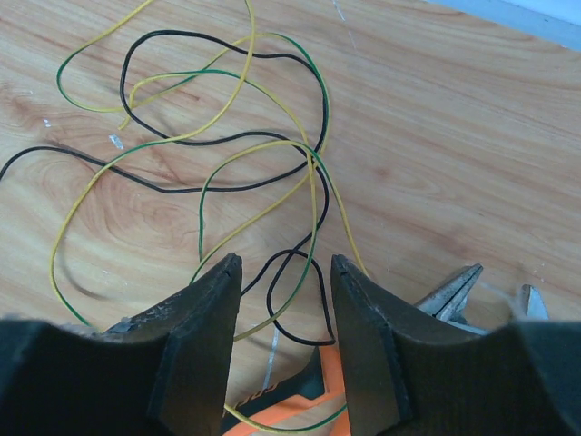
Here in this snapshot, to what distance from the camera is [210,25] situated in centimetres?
19.0

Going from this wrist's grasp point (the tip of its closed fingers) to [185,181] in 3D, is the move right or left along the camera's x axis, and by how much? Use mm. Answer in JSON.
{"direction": "left", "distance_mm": 45}

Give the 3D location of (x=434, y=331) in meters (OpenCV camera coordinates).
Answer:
(0.030, 0.023, 0.071)

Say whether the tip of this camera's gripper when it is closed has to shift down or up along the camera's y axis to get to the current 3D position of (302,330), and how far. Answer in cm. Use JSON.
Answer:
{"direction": "down", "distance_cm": 3.4}

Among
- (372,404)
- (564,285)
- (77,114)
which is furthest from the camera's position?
(77,114)

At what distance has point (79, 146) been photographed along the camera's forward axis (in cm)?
18.3

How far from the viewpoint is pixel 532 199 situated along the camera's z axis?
170 mm

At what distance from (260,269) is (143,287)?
5.8cm

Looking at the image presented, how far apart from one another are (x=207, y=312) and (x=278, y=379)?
0.310 feet

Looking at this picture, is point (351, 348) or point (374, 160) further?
point (374, 160)

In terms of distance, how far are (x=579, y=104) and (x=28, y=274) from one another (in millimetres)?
290

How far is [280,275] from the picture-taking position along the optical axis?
0.525ft

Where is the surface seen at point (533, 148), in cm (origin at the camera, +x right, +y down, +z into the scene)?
(12.2, -3.3, 17.4)

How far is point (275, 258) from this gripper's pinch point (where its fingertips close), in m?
0.022

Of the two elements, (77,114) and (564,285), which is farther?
(77,114)

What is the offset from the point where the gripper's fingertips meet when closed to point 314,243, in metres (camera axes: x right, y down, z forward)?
(0.019, -0.006, 0.023)

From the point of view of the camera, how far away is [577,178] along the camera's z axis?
6.72 inches

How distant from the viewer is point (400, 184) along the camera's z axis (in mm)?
174

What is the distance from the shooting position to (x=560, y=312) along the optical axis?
163 mm

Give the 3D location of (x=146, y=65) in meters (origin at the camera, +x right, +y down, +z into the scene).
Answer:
(-0.076, -0.080, 0.188)

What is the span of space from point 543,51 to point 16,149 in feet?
0.917

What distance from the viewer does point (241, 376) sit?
0.165 meters

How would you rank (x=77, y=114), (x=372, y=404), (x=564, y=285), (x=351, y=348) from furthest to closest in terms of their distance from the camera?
(x=77, y=114), (x=564, y=285), (x=351, y=348), (x=372, y=404)

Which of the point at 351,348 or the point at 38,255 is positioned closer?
the point at 351,348

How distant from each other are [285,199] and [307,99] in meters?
0.053

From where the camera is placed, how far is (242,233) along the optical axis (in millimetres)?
174

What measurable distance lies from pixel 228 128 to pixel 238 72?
1.23 inches
